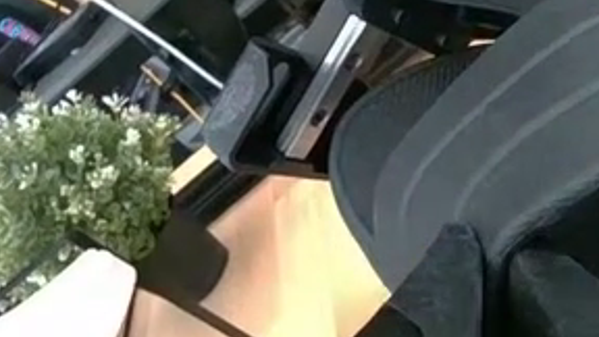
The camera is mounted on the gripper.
The depth of the spot at pixel column 198, row 23 is 39.4 inches.
The spot at pixel column 589, row 310 and the spot at pixel column 198, row 23 sit about 38.3 inches from each other.
The distance separating the spot at pixel column 593, row 335 and the spot at pixel column 498, row 140 is roughly 2.4 inches.
The z-distance from the camera to the spot at pixel column 498, row 140 is 4.7 inches.
The estimated distance from the spot at pixel column 331, row 271 to the spot at pixel column 523, row 292 is 18.2 inches.
Comparing the spot at pixel column 331, row 271 and the spot at pixel column 589, row 310, the smaller distance from the camera belongs to the spot at pixel column 589, row 310.
Between the spot at pixel column 177, row 28 and the spot at pixel column 593, row 335, the one closer to the camera is the spot at pixel column 593, row 335.
